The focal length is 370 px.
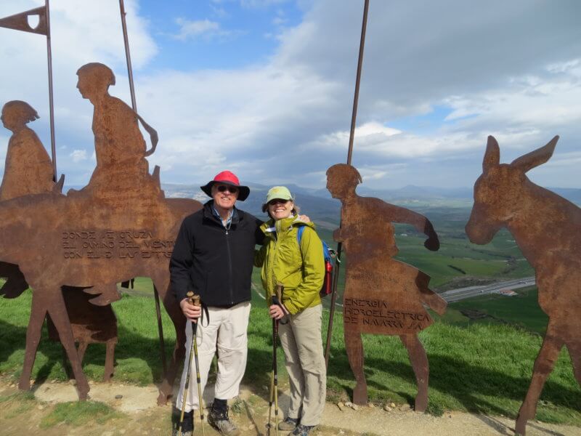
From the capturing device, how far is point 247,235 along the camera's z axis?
4.37 meters

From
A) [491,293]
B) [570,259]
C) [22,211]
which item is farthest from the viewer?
[491,293]

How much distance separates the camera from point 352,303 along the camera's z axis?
512 cm

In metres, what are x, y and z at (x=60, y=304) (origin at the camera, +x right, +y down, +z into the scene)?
(-3.33, 1.26, 5.34)

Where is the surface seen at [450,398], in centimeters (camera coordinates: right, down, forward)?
(233, 263, 536)

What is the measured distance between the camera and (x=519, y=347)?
719 centimetres

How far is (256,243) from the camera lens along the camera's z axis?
15.1 ft

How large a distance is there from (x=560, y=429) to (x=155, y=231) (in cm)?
594

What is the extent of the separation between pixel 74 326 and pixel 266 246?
3.92 meters

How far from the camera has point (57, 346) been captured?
734cm

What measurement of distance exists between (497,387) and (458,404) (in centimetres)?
100

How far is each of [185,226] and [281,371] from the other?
3.34 m

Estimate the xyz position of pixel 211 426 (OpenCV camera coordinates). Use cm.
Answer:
(-101, 267, 470)

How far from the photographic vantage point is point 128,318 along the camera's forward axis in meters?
9.13

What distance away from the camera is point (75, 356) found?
538 centimetres

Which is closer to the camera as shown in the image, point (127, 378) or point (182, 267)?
point (182, 267)

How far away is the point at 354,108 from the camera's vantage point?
482 cm

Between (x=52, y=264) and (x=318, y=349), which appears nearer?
(x=318, y=349)

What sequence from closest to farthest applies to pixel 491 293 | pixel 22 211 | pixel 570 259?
1. pixel 570 259
2. pixel 22 211
3. pixel 491 293

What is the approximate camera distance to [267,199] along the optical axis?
13.3ft

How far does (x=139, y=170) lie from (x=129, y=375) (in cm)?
344

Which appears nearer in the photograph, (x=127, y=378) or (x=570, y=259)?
(x=570, y=259)

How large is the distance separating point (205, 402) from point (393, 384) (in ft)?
9.47
